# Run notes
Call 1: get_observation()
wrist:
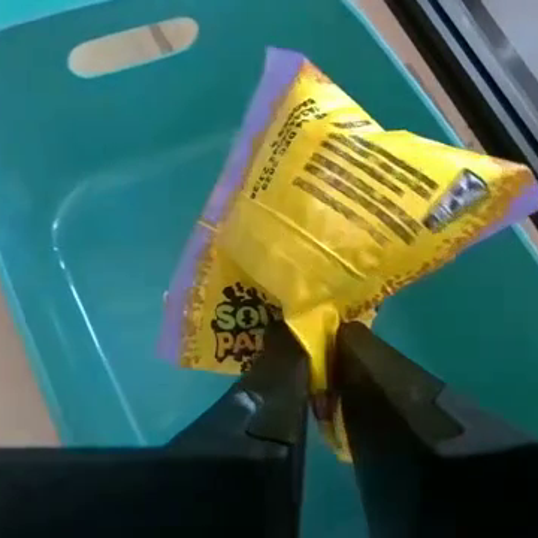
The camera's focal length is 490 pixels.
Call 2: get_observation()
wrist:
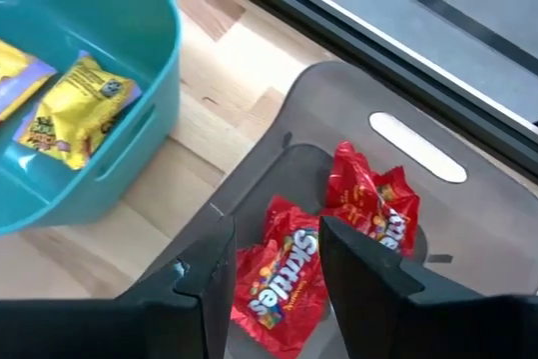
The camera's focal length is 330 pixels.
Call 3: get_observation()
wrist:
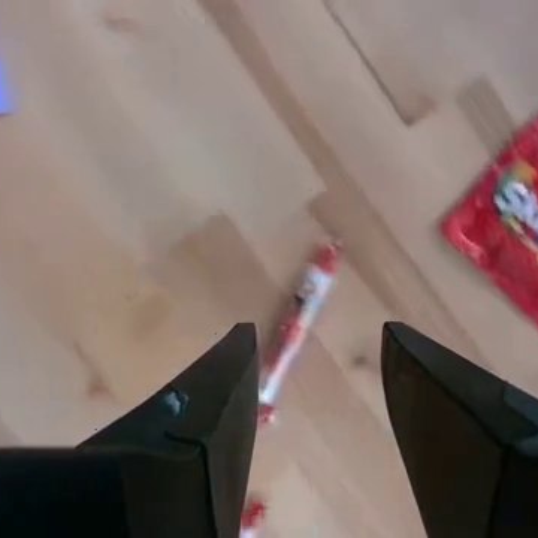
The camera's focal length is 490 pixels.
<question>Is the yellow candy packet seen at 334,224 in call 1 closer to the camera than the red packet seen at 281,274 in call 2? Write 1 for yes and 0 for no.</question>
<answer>1</answer>
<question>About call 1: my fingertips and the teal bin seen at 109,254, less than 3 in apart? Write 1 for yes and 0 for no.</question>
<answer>0</answer>
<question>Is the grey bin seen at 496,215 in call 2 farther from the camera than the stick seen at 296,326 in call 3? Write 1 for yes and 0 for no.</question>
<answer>0</answer>
